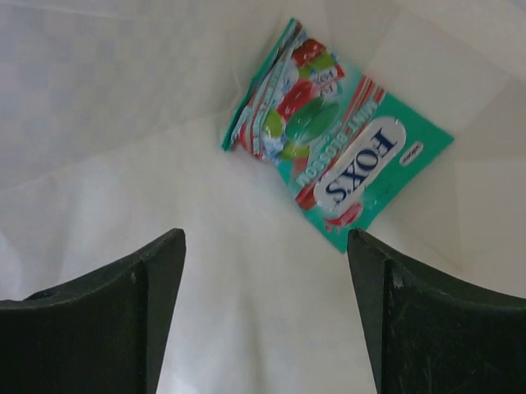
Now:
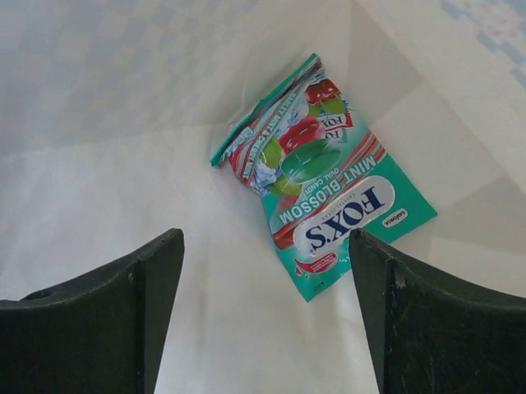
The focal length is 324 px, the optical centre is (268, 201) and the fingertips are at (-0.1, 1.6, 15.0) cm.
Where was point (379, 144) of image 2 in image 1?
[376, 86]
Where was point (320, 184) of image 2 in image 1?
[326, 140]
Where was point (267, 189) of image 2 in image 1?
[278, 158]
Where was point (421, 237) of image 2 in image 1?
[443, 165]
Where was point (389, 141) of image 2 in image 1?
[387, 79]
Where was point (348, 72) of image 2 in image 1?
[328, 25]
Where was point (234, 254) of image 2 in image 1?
[263, 225]
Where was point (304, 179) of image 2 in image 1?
[310, 139]
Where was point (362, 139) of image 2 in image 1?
[358, 86]
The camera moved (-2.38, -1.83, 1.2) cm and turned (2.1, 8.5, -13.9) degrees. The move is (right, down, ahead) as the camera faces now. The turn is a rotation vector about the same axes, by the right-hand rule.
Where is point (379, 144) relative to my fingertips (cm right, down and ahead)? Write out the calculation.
Same point in image 1: (376, 86)
Lens distortion: small
Corrected for the turn = (376, 86) rotated by (-2.1, -8.5, 13.9) degrees = (346, 126)
Parallax in x = 346 - 379 = -33 px
Pixels from centre = 346 - 268 = 78 px
Depth = (focal length * move right - pixels from centre * move ahead) / parallax = (324 * (-2.38) - 78 * 1.2) / (-33) = (-771.12 - 93.6) / (-33) = -864.72 / (-33) = 26.2 cm
Right of the camera = (x - centre x) * depth / focal length = (379 - 268) * 26.2 / 324 = 9.0 cm
Down from the camera = (y - centre y) * depth / focal length = (144 - 201) * 26.2 / 324 = -4.6 cm
From the fingertips = (right, down, depth) - fingertips = (9.0, -4.6, 26.2) - (-0.1, 1.6, 15.0) = (9.1, -6.2, 11.2) cm
Between the fingers? no
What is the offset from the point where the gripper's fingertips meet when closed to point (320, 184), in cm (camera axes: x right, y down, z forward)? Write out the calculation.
Same point in image 1: (326, 140)
Lens distortion: small
Corrected for the turn = (326, 140) rotated by (-2.1, -8.5, 13.9) degrees = (289, 163)
Parallax in x = 289 - 320 = -31 px
Pixels from centre = 289 - 268 = 21 px
Depth = (focal length * move right - pixels from centre * move ahead) / parallax = (324 * (-2.38) - 21 * 1.2) / (-31) = (-771.12 - 25.2) / (-31) = -796.32 / (-31) = 25.7 cm
Right of the camera = (x - centre x) * depth / focal length = (320 - 268) * 25.7 / 324 = 4.1 cm
Down from the camera = (y - centre y) * depth / focal length = (184 - 201) * 25.7 / 324 = -1.3 cm
From the fingertips = (right, down, depth) - fingertips = (4.1, -1.3, 25.7) - (-0.1, 1.6, 15.0) = (4.2, -2.9, 10.7) cm
Between the fingers? no
